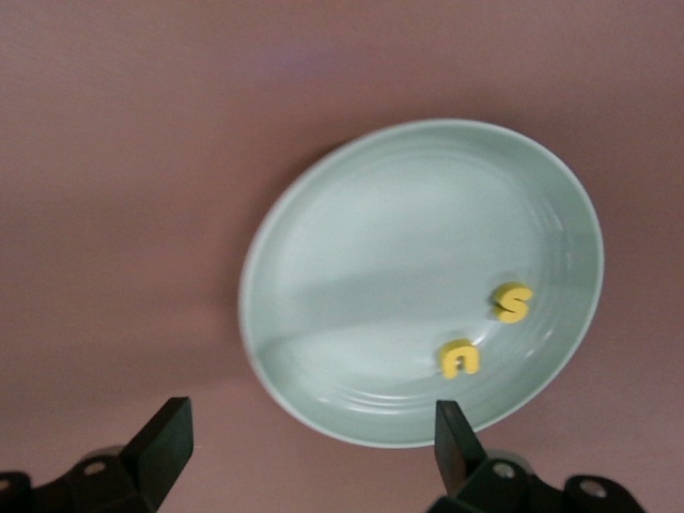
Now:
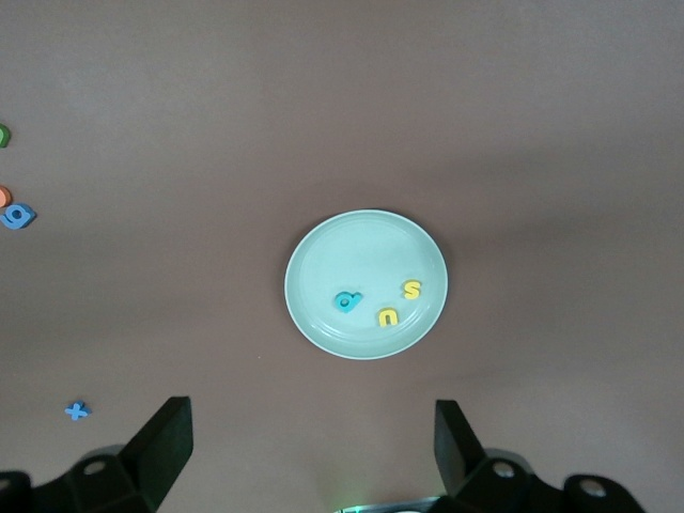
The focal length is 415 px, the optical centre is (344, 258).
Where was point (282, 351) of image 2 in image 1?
[242, 429]
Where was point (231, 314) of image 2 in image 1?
[126, 366]
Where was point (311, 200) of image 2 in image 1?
[302, 99]
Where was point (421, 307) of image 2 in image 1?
[528, 340]
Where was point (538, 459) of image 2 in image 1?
out of view
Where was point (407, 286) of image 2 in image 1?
[506, 298]
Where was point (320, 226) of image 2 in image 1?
[327, 160]
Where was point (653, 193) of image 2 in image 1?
out of view
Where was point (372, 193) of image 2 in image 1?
[448, 86]
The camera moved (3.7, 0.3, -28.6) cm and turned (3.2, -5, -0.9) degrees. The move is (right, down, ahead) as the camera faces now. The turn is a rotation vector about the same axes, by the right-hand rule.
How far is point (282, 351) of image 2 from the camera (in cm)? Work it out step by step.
In image 1: (242, 429)
Lens distortion: small
Corrected for the turn = (242, 429) rotated by (-3.2, 5, 0.9) degrees = (275, 452)
Disparity in y = 452 - 351 = 101 px
Pixels from centre = 452 - 258 = 194 px
Depth = (focal length × move down - pixels from centre × move ahead) / disparity = (415 × 0.3 - 194 × (-28.6)) / 101 = (124.5 - (-5548.4)) / 101 = 5672.9 / 101 = 56.2 cm
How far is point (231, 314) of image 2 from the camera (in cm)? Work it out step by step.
In image 1: (126, 366)
Lens distortion: small
Corrected for the turn = (126, 366) rotated by (-3.2, 5, 0.9) degrees = (166, 383)
Disparity in y = 383 - 314 = 69 px
Pixels from centre = 383 - 258 = 125 px
Depth = (focal length × move down - pixels from centre × move ahead) / disparity = (415 × 0.3 - 125 × (-28.6)) / 69 = (124.5 - (-3575)) / 69 = 3699.5 / 69 = 53.6 cm
